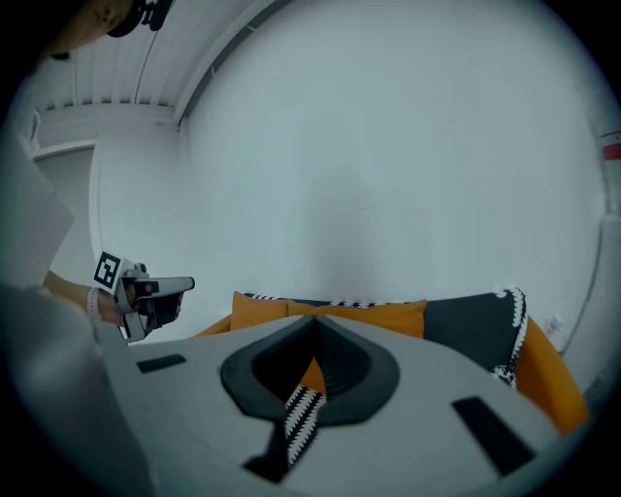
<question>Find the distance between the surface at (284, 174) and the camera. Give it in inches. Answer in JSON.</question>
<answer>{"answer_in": 24.2}</answer>
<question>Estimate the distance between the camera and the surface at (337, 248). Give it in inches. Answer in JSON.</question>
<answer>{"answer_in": 22.7}</answer>
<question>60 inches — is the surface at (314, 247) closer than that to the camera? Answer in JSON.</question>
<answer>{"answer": true}</answer>
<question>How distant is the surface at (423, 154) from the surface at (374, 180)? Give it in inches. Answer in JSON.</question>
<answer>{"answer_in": 7.0}</answer>
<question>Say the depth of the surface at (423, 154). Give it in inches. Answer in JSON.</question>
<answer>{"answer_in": 13.3}</answer>
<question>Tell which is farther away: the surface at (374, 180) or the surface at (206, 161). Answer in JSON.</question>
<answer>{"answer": "surface at (206, 161)"}</answer>
